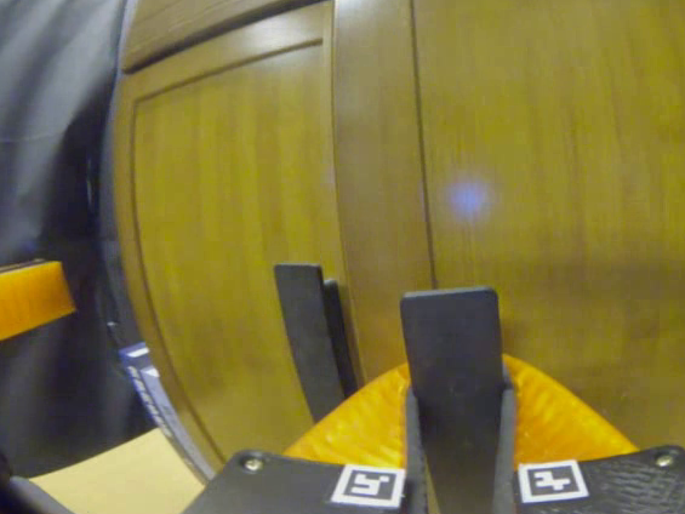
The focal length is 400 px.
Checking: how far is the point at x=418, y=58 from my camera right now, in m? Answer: 0.152 m or so.
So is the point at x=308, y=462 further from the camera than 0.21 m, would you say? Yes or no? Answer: no
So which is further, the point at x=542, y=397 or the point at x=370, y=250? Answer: Farther: the point at x=370, y=250
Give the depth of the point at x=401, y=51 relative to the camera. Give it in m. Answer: The camera is 0.151 m from the point at x=401, y=51.
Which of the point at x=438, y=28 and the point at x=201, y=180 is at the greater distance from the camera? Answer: My answer is the point at x=201, y=180.
